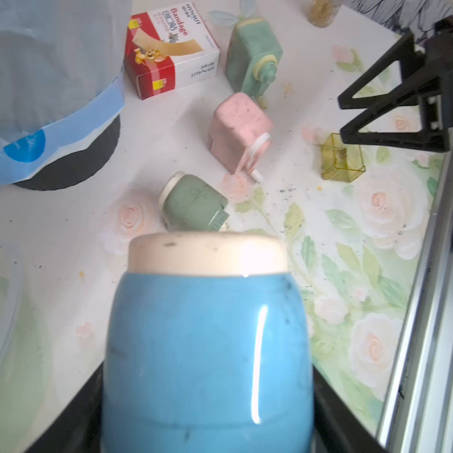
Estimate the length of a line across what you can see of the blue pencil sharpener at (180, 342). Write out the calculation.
Actual size: about 5.4 cm
Edges: (107, 342), (308, 342)
Size in pixels = 308 - 107 = 201 px
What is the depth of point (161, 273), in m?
0.064
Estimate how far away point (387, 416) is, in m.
0.306
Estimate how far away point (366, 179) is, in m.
0.399
